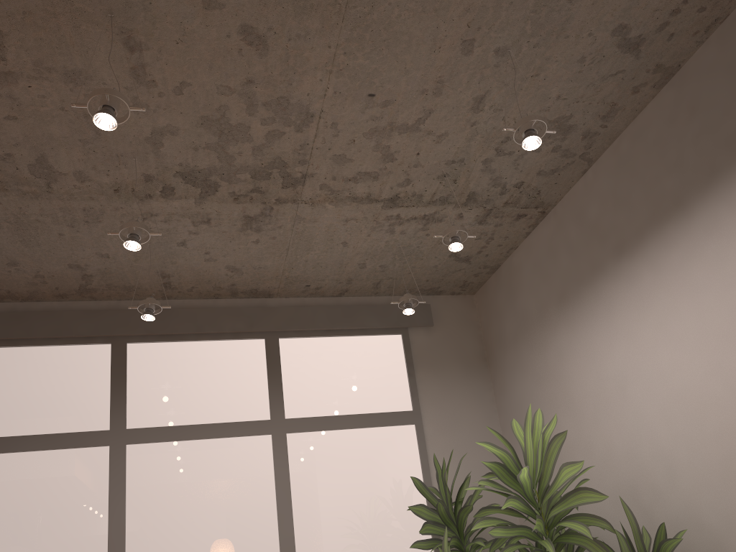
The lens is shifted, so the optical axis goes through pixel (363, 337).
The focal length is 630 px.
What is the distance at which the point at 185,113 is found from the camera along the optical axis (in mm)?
2729

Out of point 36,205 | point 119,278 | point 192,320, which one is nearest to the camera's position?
point 36,205

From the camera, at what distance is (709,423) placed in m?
2.74

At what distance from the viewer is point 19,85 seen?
2.48m

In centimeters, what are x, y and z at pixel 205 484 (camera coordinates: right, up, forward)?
(-101, -94, 405)

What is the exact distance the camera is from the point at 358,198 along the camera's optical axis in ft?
11.6

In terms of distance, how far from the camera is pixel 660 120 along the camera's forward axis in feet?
9.76

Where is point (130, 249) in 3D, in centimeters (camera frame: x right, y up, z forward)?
(-103, 39, 282)

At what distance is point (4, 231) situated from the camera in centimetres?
341

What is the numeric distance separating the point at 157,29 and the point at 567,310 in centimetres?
263

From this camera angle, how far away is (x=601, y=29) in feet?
8.41

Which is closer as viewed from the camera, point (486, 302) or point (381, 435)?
point (381, 435)

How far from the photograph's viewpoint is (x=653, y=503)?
310cm

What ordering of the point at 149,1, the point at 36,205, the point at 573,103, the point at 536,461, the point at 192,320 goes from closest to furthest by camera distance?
the point at 149,1, the point at 536,461, the point at 573,103, the point at 36,205, the point at 192,320

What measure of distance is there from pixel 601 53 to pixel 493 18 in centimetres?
57

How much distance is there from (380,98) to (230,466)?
8.20ft

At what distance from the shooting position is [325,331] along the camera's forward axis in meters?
4.61

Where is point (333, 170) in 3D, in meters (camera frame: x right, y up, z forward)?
(-0.15, 0.85, 3.25)

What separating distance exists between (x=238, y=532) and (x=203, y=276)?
5.44 feet

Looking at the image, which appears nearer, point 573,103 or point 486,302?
point 573,103

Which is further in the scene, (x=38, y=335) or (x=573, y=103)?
(x=38, y=335)

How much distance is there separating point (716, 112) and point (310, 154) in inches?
70.6

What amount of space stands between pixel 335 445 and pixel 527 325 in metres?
1.53
